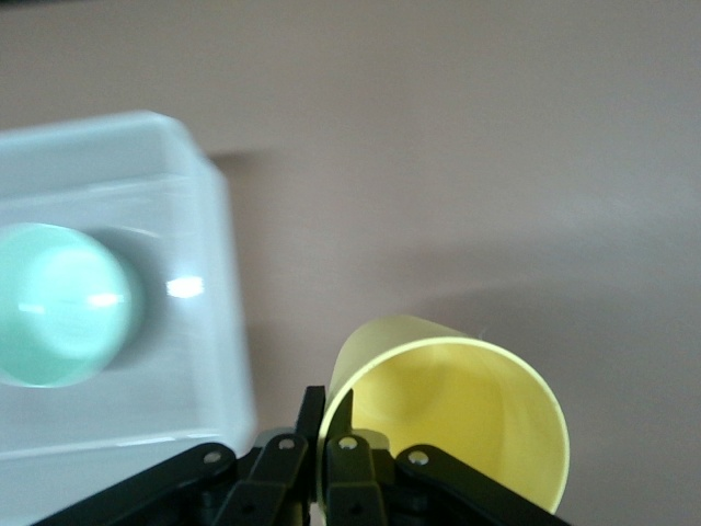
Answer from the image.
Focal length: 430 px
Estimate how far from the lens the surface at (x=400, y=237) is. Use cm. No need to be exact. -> I'd say 35 cm.
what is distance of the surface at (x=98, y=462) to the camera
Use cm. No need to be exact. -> 35 cm from the camera.
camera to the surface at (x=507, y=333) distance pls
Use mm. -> About 344 mm.
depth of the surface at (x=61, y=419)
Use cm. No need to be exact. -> About 35 cm.
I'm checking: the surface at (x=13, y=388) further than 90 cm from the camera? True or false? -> False
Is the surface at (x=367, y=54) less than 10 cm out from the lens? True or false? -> False
